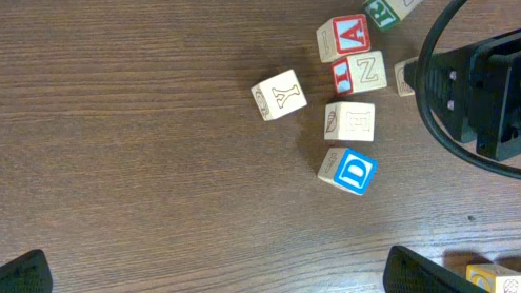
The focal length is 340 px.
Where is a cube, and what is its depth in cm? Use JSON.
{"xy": [343, 39], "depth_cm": 27.2}
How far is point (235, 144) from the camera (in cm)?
29.4
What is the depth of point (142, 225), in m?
0.285
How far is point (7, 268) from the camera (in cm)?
8.0
